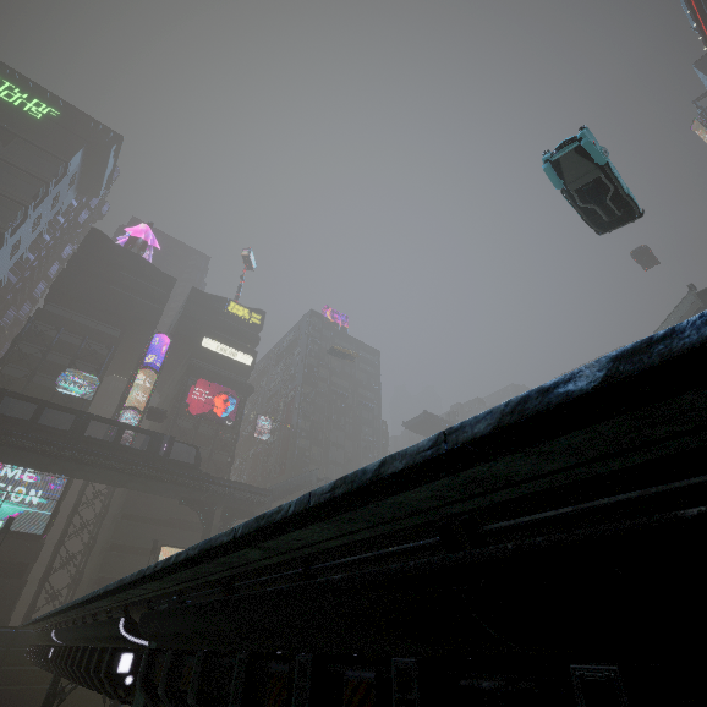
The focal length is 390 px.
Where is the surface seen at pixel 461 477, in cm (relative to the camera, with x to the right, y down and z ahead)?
(66, 76, 236)

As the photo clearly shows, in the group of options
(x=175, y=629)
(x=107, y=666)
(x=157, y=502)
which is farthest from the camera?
(x=157, y=502)

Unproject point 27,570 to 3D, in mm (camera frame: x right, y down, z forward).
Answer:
(-30725, 20587, 36580)

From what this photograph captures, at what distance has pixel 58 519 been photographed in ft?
233

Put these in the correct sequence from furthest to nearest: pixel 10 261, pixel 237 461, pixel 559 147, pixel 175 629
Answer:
pixel 237 461 → pixel 10 261 → pixel 559 147 → pixel 175 629

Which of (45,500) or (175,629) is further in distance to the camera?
(45,500)

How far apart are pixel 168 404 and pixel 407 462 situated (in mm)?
57507

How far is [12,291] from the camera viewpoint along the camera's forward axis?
7010 centimetres

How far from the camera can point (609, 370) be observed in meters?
1.41

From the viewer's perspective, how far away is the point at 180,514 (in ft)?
142

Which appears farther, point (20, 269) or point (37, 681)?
point (20, 269)

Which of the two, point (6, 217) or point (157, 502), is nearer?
point (157, 502)

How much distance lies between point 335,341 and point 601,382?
245 feet

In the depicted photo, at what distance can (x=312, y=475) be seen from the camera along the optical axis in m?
45.0

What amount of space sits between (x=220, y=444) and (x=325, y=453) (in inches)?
666

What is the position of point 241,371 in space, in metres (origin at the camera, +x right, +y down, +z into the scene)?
(-16.68, 2.82, 58.68)

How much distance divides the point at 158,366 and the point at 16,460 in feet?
79.6

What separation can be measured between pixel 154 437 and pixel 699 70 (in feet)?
292

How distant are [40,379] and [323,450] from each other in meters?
36.3

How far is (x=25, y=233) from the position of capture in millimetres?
57744

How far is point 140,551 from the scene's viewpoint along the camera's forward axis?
4036 cm

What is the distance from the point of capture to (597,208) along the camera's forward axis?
47.7 ft

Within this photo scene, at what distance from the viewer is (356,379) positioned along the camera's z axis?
7299 cm
